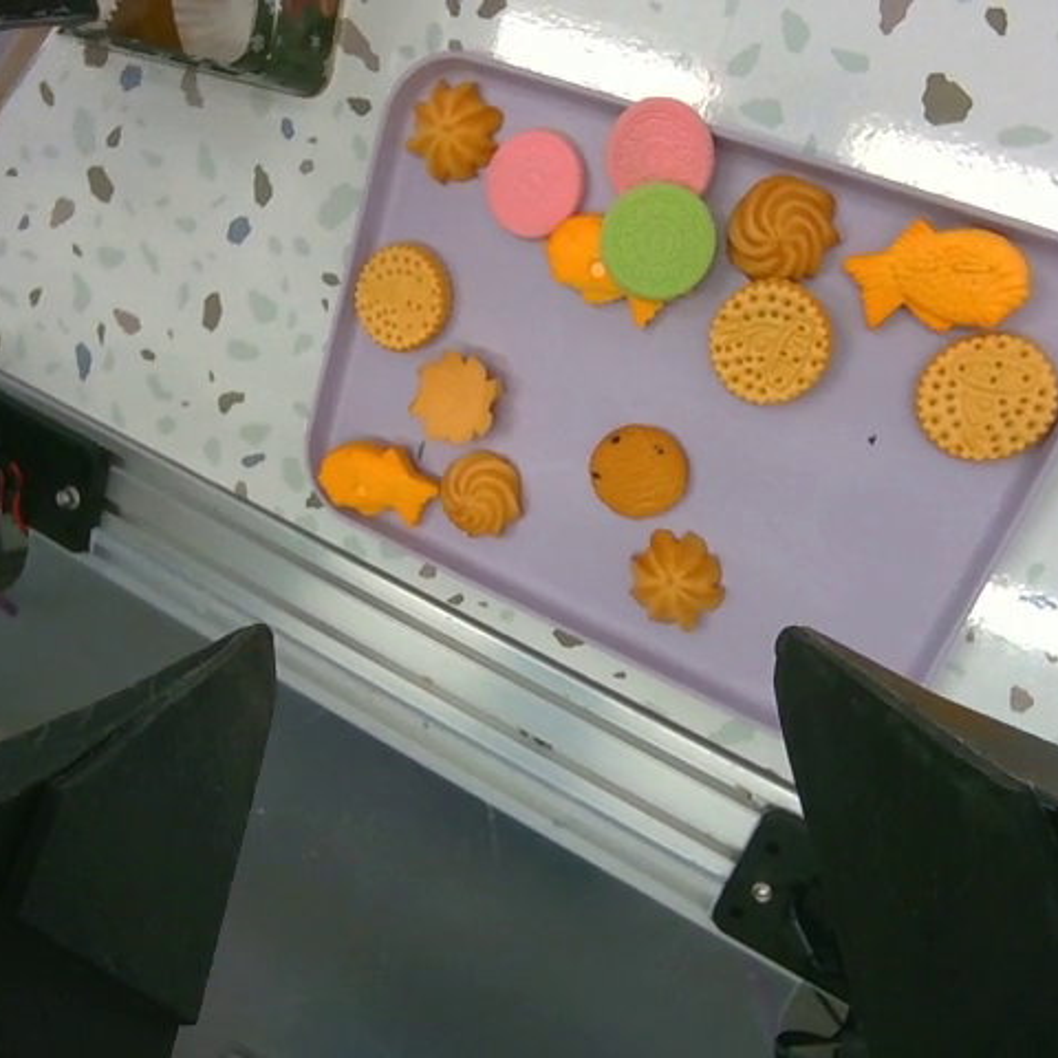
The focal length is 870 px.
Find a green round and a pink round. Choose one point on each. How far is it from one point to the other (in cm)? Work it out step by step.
Green round: pixel (657, 230), depth ≈ 33.6 cm
Pink round: pixel (536, 177), depth ≈ 36.3 cm
Offset across the image ≈ 5.7 cm
Depth offset = 36.3 − 33.6 = 2.7 cm
Total distance = √(offset across the image² + depth offset²) = √(5.7² + 2.7²) = 6.3 cm
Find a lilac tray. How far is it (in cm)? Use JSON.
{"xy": [849, 530], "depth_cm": 35.3}
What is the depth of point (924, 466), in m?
0.336
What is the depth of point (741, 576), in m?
0.375
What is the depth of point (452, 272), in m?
0.395
